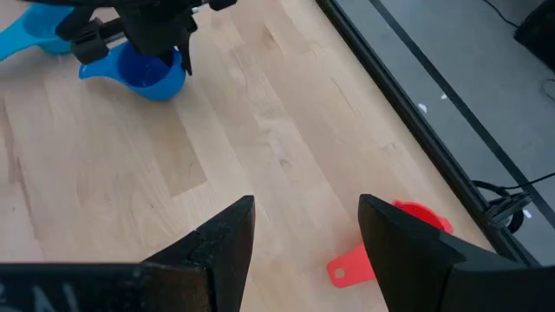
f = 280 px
> Relative to my fingertips, how far to the side is the blue measuring cup at (154, 79)? Tell me briefly.
Looks like 17.6 cm to the left.
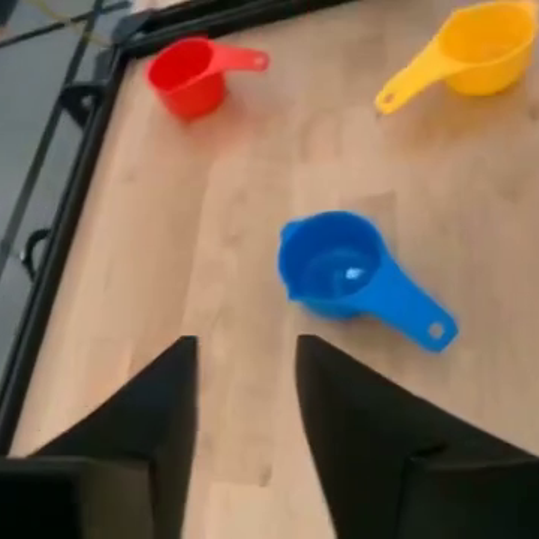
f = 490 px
> Relative to my fingertips, how far to the side is the blue measuring cup at (346, 279)? Tell me briefly.
Looks like 9.8 cm to the right.
